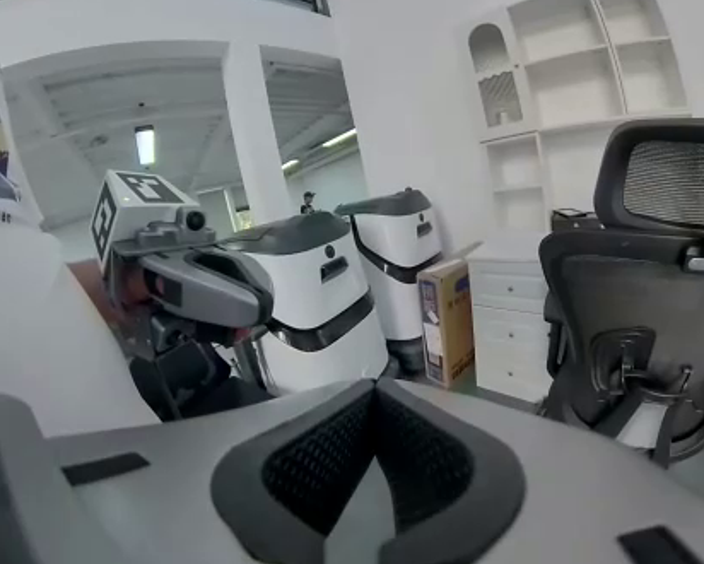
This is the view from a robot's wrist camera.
**In this picture, how far from the camera is the spot at pixel (x=453, y=286)? Report lengths in m.**
The camera is 1.195 m from the spot at pixel (x=453, y=286).

**In this picture, how far from the camera is the spot at pixel (x=522, y=284)? Report lengths in m.**
The camera is 0.905 m from the spot at pixel (x=522, y=284).

**In this picture, how far from the camera is the spot at pixel (x=508, y=397)? Report lengths in m.**
The camera is 1.152 m from the spot at pixel (x=508, y=397).

**In this picture, how far from the camera is the spot at pixel (x=392, y=93)? Report lengths in m.**
The camera is 1.543 m from the spot at pixel (x=392, y=93).

**In this picture, how far from the camera is the spot at pixel (x=327, y=113)? Report lengths in m.**
The camera is 3.600 m from the spot at pixel (x=327, y=113).

**In this picture, how far from the camera is the spot at pixel (x=491, y=371)? Report lengths in m.**
The camera is 1.198 m from the spot at pixel (x=491, y=371).

**Need depth of the spot at pixel (x=516, y=98) from the camera. Report lengths in m.**
0.891 m from the camera.

**Give the 3D distance separating the spot at pixel (x=508, y=397) and the spot at pixel (x=522, y=284). Report lengths in m.**
Around 0.655 m, point to point.

